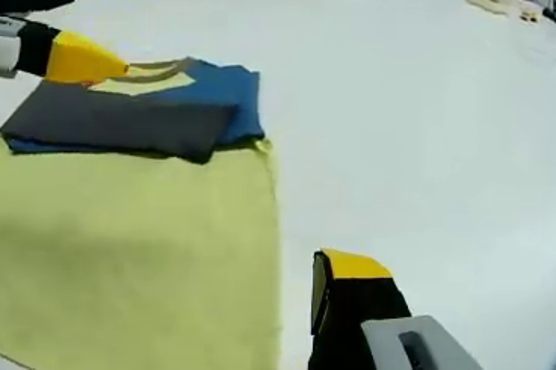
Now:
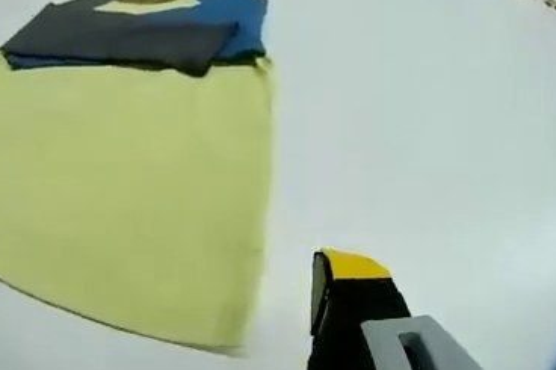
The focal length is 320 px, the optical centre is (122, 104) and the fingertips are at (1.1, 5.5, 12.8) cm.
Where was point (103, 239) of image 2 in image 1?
[122, 327]
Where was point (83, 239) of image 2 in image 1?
[102, 327]
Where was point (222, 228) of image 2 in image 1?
[236, 312]
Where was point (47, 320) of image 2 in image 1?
out of view
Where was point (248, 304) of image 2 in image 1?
out of view
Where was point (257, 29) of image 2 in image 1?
[254, 109]
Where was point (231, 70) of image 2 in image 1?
[233, 154]
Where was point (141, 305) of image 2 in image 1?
out of view
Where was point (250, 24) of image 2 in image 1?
[247, 105]
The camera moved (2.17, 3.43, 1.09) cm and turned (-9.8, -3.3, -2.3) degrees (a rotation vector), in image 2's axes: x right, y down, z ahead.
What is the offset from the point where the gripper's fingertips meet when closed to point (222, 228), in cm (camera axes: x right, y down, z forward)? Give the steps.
Match in image 1: (236, 312)
Lens distortion: too large to triangulate
Depth ≈ 17.2 cm
Right of the camera ≈ 5.9 cm
Down from the camera ≈ 7.3 cm
Offset = (right, down, depth) - fingertips = (5.9, 7.3, 17.2) - (1.1, 5.5, 12.8) = (4.8, 1.8, 4.4) cm
Between the fingers? no
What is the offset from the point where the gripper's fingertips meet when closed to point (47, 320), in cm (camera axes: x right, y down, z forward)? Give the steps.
Match in image 1: out of view, so can't triangulate
Depth ≈ 14.9 cm
Right of the camera ≈ -4.3 cm
Down from the camera ≈ 12.4 cm
Offset = (right, down, depth) - fingertips = (-4.3, 12.4, 14.9) - (1.1, 5.5, 12.8) = (-5.4, 6.9, 2.1) cm
Between the fingers? no
